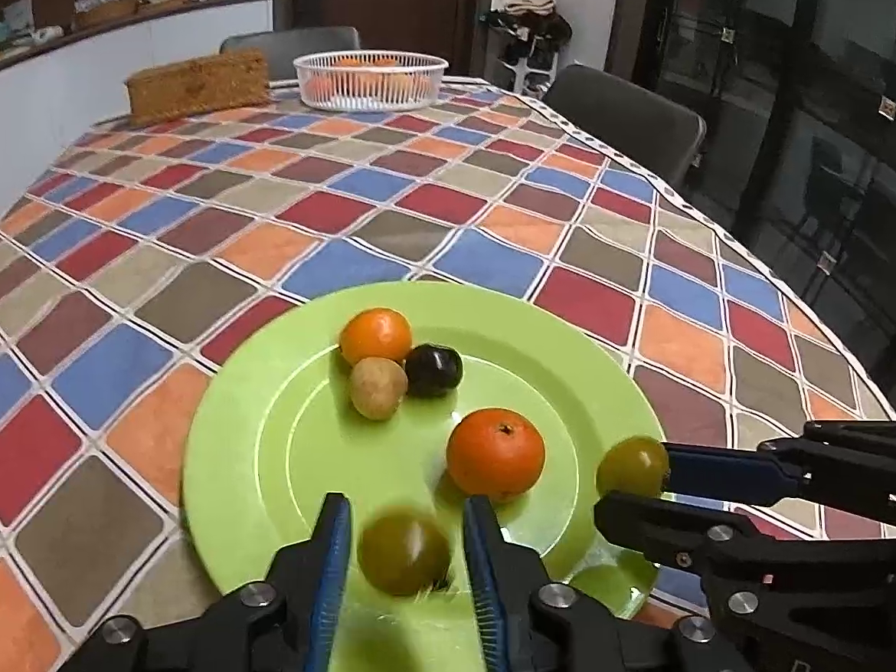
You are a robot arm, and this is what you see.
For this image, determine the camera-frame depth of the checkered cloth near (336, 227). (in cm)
35.8
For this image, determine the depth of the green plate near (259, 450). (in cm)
19.7
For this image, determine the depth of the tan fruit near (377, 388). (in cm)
20.5
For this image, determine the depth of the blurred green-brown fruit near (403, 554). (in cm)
11.0
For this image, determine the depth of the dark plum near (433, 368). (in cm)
22.1
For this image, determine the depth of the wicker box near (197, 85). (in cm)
61.5
